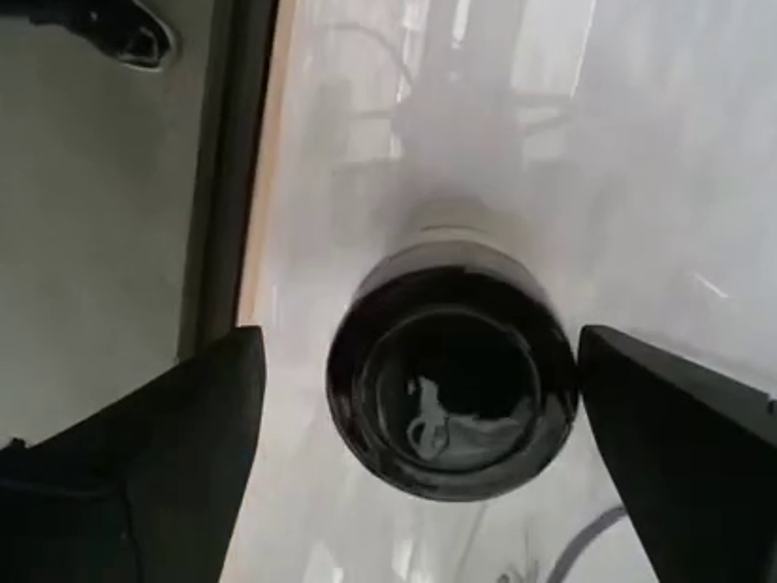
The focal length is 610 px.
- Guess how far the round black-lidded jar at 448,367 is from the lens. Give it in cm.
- 10.5 centimeters
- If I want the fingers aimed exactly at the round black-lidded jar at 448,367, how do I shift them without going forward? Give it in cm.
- right: 0.3 centimeters / down: 0.0 centimeters
